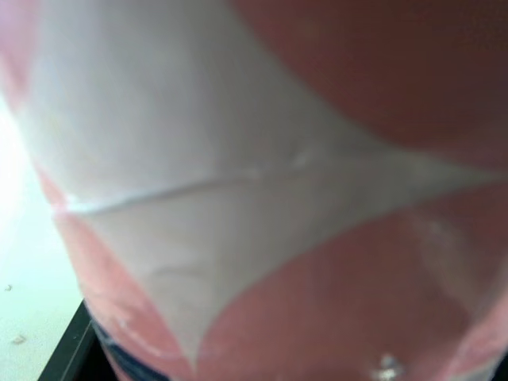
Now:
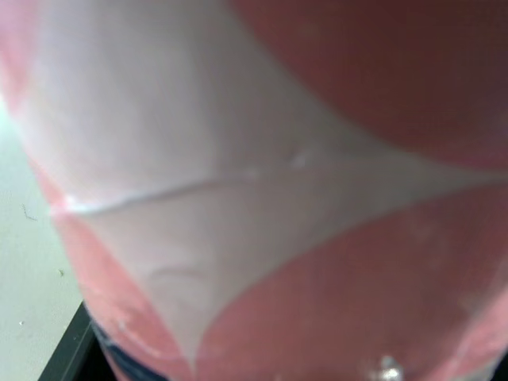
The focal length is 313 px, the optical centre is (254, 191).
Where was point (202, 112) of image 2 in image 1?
[151, 125]
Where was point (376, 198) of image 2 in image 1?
[327, 188]
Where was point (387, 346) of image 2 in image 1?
moved
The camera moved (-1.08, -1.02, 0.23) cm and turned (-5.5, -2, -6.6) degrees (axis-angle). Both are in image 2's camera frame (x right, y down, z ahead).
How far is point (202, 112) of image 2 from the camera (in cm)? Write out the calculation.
In image 1: (151, 125)
Lens distortion: small
Corrected for the turn = (151, 125) rotated by (5.5, 2, 6.6) degrees = (170, 83)
Disparity in x = 170 - 202 = -32 px
Pixels from centre = 170 - 254 = -84 px
Depth = (focal length * move right - pixels from centre * move ahead) / disparity = (313 * (-1.08) - (-84) * 0.23) / (-32) = (-338.04 - (-19.32)) / (-32) = -318.72 / (-32) = 10.0 cm
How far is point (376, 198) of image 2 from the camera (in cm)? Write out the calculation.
In image 1: (327, 188)
Lens distortion: small
Corrected for the turn = (327, 188) rotated by (5.5, 2, 6.6) degrees = (341, 167)
Disparity in x = 341 - 376 = -35 px
Pixels from centre = 341 - 254 = 87 px
Depth = (focal length * move right - pixels from centre * move ahead) / disparity = (313 * (-1.08) - 87 * 0.23) / (-35) = (-338.04 - 20.01) / (-35) = -358.05 / (-35) = 10.2 cm
